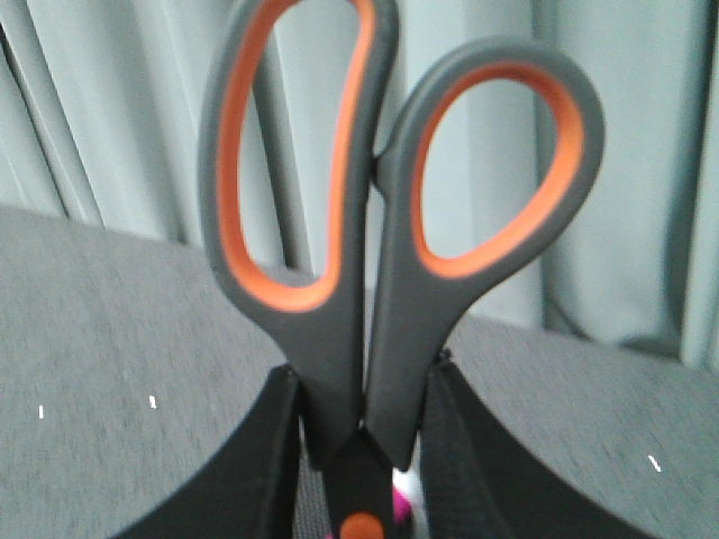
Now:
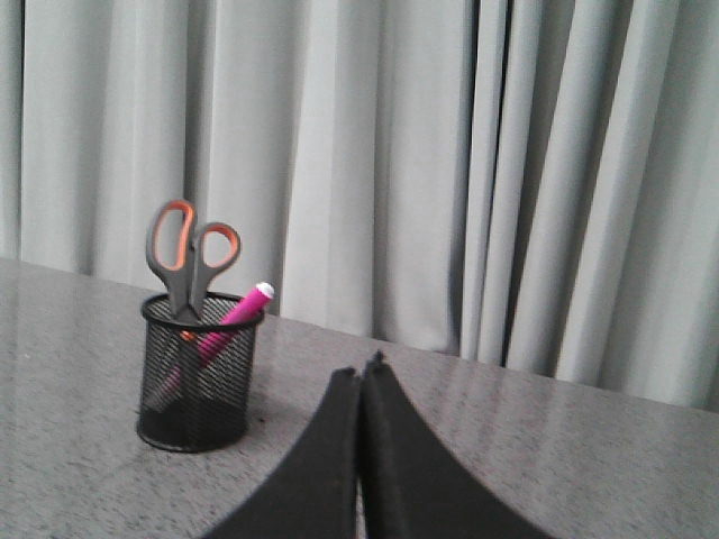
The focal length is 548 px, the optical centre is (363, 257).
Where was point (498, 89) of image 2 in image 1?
out of view
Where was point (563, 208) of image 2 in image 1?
out of view
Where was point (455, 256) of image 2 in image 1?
[674, 210]
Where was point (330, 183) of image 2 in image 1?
[470, 127]
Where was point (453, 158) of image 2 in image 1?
[683, 61]
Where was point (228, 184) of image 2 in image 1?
[320, 135]
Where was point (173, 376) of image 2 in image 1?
out of view
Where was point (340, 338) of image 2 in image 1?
[499, 336]
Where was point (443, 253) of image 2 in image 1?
[653, 208]
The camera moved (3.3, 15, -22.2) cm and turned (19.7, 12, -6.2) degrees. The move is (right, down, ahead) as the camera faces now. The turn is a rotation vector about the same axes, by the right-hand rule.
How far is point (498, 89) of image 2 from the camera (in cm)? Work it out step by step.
Match in image 1: out of view, so can't triangulate
Depth by eye ≈ 63.9 cm
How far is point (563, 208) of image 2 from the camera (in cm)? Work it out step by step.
Match in image 1: out of view, so can't triangulate
Depth by eye ≈ 64.7 cm
